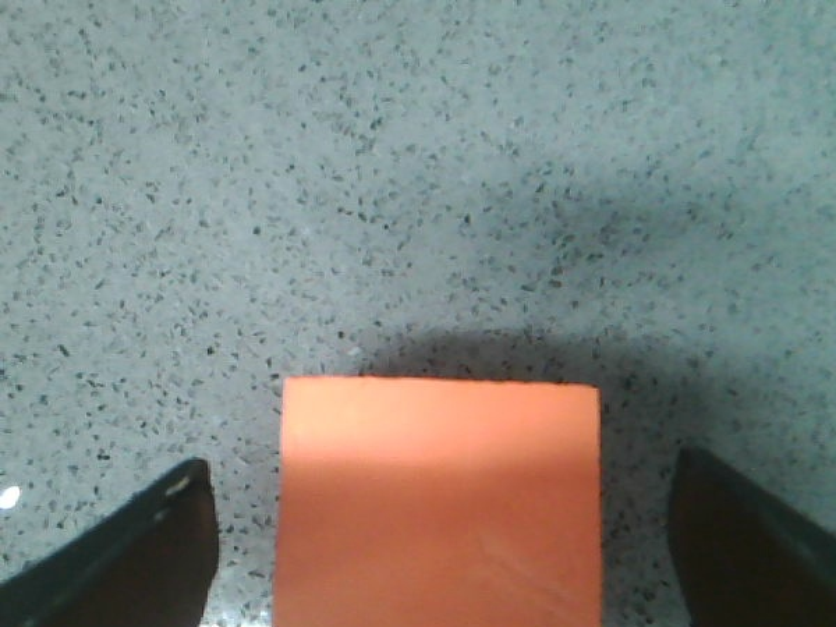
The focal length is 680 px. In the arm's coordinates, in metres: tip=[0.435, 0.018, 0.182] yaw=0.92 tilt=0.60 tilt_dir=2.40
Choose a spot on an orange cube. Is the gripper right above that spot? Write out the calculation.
Orange cube: at (442, 559)
Going straight down, the gripper lands at: (456, 505)
Gap right in the picture ≈ -0.003 m
Gap up in the picture ≈ -0.009 m
Picture right, in the arm's axes = (cos(yaw), sin(yaw)) = (cos(0.92), sin(0.92)) = (0.606, 0.796)
Picture up, in the arm's axes = (-sin(yaw), cos(yaw)) = (-0.796, 0.606)
Move = gap right × picture right + gap up × picture up = -0.003 × (0.606, 0.796) + (-0.009) × (-0.796, 0.606) = (0.005, -0.008) m
New position = tip + move = (0.435, 0.018) + (0.005, -0.008) = (0.440, 0.010) m
Length of the move = √(0.005² + (-0.008)²) = 0.009 m
Lined up (within 0.02 m)? 0.009 < 0.02, so yes
